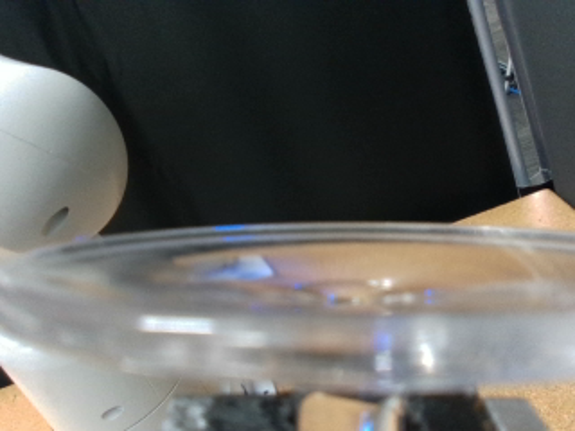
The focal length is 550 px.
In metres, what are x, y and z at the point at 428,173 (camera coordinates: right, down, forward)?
(0.177, -0.055, 0.739)

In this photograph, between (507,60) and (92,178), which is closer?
(92,178)

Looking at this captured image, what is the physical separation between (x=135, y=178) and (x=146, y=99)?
101 millimetres

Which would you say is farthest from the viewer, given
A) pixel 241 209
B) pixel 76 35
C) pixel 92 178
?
pixel 241 209

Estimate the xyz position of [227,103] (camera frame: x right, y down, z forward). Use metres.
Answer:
(-0.086, -0.137, 0.678)

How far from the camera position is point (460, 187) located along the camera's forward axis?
75.1 centimetres

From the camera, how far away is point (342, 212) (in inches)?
29.30

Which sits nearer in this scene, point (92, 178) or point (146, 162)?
point (92, 178)

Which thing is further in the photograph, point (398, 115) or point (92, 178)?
point (398, 115)

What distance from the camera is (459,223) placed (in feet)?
2.377

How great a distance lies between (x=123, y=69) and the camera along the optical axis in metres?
0.649

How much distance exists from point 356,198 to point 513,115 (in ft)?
0.741

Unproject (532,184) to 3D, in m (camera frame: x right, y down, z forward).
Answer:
(0.317, -0.041, 0.743)

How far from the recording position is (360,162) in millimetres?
723

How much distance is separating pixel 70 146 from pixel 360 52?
47.3cm

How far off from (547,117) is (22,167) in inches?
23.00

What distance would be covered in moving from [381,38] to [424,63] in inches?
2.54

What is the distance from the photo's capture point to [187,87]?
2.183 feet

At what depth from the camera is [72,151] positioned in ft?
0.875

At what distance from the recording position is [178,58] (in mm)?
651

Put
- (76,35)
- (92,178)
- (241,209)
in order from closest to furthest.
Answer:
1. (92,178)
2. (76,35)
3. (241,209)

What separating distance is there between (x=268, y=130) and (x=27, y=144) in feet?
1.489

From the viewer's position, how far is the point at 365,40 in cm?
66.5
